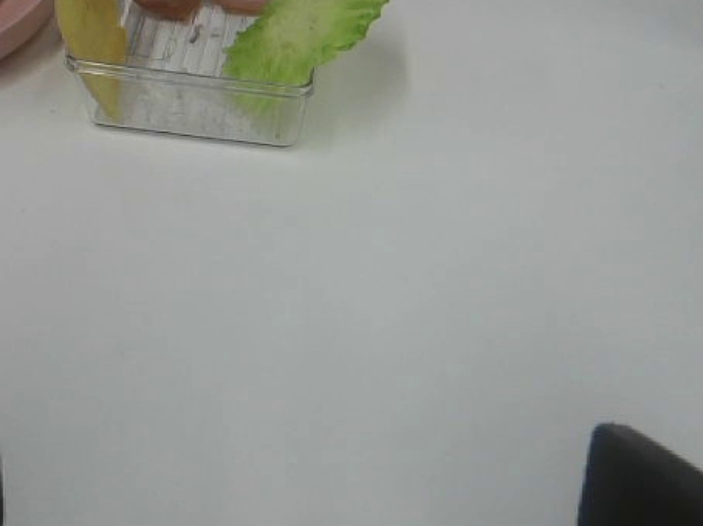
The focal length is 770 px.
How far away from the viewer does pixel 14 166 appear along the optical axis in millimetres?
410

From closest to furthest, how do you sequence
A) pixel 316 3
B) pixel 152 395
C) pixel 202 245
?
pixel 152 395 → pixel 202 245 → pixel 316 3

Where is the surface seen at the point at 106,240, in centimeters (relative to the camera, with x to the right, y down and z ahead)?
(-12.6, -1.2, 39.0)

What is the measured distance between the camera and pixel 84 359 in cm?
35.0

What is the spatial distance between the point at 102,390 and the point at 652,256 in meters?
0.296

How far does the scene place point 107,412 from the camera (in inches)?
13.26

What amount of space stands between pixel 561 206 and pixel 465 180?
5.5 centimetres

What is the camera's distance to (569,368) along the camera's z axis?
1.264 feet

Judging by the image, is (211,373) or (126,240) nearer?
(211,373)

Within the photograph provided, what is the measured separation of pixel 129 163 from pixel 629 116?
307 millimetres

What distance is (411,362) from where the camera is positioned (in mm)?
374

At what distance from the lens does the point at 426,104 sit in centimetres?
48.3

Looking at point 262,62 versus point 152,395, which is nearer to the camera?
point 152,395

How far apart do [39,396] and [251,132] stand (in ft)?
0.606

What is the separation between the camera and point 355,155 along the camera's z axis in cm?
45.0

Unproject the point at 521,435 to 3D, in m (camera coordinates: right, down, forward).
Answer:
(0.077, 0.079, 0.360)

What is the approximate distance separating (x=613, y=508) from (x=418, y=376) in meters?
0.257

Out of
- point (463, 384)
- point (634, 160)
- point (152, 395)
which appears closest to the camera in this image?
point (152, 395)

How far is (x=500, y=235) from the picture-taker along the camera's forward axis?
1.408ft

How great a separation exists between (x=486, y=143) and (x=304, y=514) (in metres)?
0.251

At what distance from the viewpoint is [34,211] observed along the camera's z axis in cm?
39.5

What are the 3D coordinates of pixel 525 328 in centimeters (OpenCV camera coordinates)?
(8.7, 3.3, 39.5)
